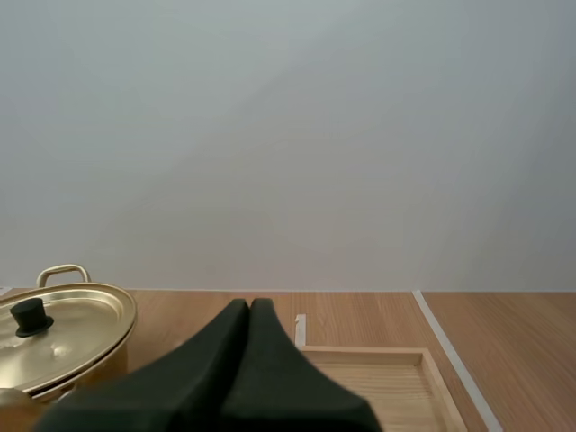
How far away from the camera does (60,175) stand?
473 mm

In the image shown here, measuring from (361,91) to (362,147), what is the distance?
0.07 metres

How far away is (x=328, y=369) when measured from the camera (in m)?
0.35

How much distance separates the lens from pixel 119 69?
16.69 inches

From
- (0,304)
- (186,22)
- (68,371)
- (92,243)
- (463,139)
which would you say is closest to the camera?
(68,371)

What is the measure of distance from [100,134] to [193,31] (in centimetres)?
17.9

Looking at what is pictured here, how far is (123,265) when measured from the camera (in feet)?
1.69

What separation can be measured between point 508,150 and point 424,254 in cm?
16.7

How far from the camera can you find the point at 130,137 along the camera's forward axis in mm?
451

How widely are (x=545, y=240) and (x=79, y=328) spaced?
1.843ft

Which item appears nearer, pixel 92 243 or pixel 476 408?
pixel 476 408

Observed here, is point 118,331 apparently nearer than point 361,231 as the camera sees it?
Yes

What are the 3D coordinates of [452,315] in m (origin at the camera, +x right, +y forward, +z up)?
(0.207, 0.446, -0.124)

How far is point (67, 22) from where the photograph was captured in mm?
410

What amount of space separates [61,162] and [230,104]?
0.805 ft

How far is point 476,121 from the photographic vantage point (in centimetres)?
42.4

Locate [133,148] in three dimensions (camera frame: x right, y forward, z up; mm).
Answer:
(-205, 455, 92)

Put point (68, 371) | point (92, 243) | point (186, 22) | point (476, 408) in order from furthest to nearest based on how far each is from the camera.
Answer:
1. point (92, 243)
2. point (186, 22)
3. point (476, 408)
4. point (68, 371)

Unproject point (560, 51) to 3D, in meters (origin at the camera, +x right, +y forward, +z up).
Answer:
(0.306, 0.395, 0.190)

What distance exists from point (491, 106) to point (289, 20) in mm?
261

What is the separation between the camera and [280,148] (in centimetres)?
44.6

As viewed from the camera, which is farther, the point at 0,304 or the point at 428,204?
the point at 428,204

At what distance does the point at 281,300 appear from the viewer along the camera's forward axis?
19.31 inches
